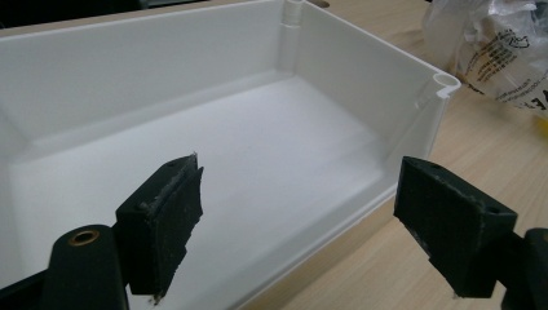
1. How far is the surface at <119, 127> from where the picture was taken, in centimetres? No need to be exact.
25 centimeters from the camera.
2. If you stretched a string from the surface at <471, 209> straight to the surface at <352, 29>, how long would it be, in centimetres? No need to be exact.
roughly 23 centimeters
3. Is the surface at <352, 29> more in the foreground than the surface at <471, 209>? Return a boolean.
False
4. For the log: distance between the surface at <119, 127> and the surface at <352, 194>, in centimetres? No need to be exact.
roughly 21 centimeters
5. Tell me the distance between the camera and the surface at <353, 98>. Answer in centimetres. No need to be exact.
I'd estimate 28 centimeters.
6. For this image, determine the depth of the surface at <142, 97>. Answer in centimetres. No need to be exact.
The surface at <142, 97> sits about 26 centimeters away.
